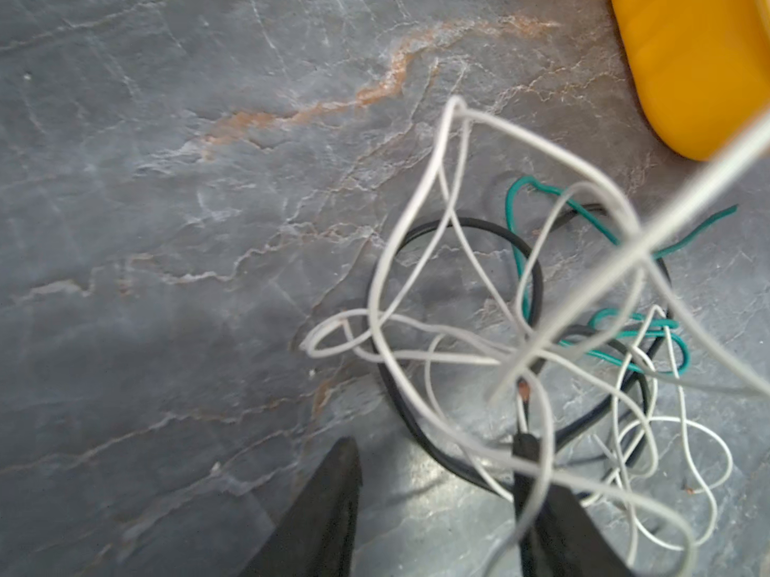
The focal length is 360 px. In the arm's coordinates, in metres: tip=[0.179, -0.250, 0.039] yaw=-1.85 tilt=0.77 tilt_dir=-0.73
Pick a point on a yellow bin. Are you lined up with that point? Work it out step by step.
Yellow bin: pixel (736, 20)
Where the gripper would land if it went straight down: (392, 435)
Gap right in the image ≈ 0.122 m
Gap up in the image ≈ 0.145 m
Image right, in the arm's axes = (cos(yaw), sin(yaw)) = (cos(-1.85), sin(-1.85)) = (-0.276, -0.961)
Image up, in the arm's axes = (-sin(yaw), cos(yaw)) = (0.961, -0.276)
Move = gap right * image right + gap up * image up = 0.122 * (-0.276, -0.961) + 0.145 * (0.961, -0.276) = (0.106, -0.157) m
Target = tip + move = (0.179, -0.250) + (0.106, -0.157) = (0.285, -0.407) m
Length of the move = sqrt(0.106^2 + (-0.157)^2) = 0.189 m
Lined up (within 0.02 m)? 0.189 >= 0.02, so no
